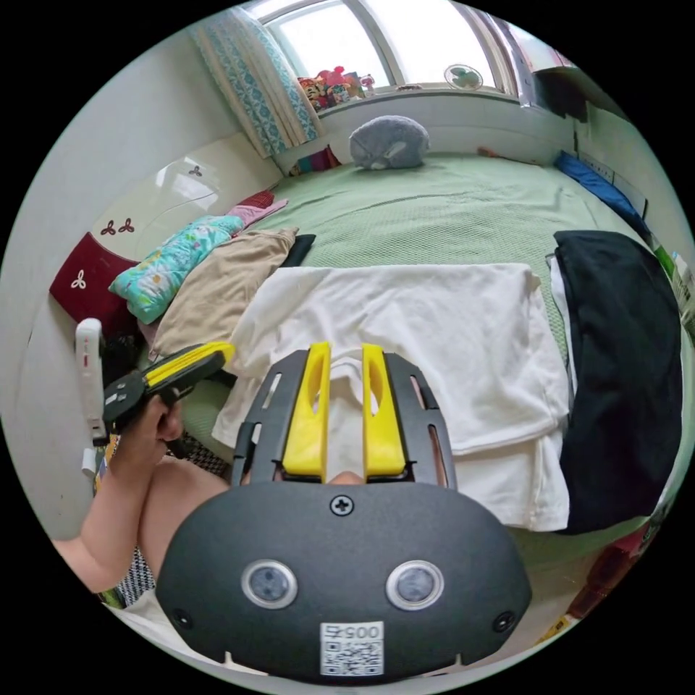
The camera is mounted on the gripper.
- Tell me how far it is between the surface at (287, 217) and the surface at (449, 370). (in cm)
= 94.7
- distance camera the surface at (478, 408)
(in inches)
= 8.1
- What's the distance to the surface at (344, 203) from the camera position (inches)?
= 25.7
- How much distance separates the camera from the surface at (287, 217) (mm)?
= 796
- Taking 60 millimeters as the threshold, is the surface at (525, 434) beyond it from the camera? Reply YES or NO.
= YES
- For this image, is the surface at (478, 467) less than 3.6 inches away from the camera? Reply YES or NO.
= NO
